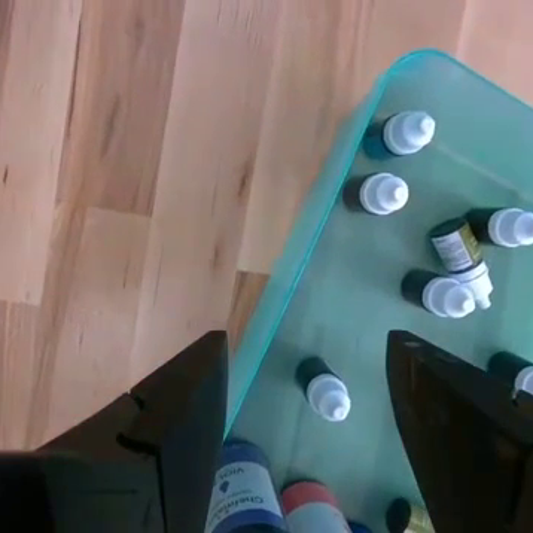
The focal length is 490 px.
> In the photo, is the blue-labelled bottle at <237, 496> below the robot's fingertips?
Yes
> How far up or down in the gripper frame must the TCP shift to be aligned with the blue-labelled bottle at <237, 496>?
Down: 4.2 inches
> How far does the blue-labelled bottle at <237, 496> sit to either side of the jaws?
Left: 0.9 inches
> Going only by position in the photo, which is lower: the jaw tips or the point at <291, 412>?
The point at <291, 412>
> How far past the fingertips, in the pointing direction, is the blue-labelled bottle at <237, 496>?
2.4 inches
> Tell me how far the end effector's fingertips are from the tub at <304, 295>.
5.4 inches
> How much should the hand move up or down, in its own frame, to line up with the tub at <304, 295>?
Down: 1.7 inches
